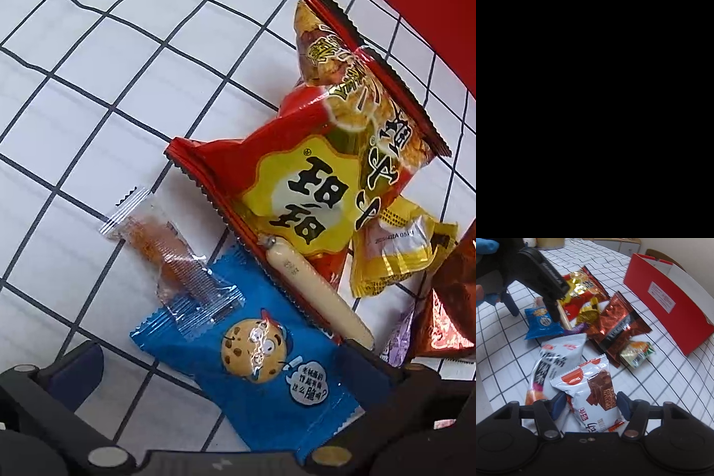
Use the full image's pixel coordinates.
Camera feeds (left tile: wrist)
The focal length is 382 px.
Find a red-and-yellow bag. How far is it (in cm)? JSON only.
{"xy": [291, 199], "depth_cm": 14.4}
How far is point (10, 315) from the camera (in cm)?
14.6
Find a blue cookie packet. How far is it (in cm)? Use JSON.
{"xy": [255, 373], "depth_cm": 14.3}
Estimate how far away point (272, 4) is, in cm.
19.7
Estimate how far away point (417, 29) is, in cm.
22.6
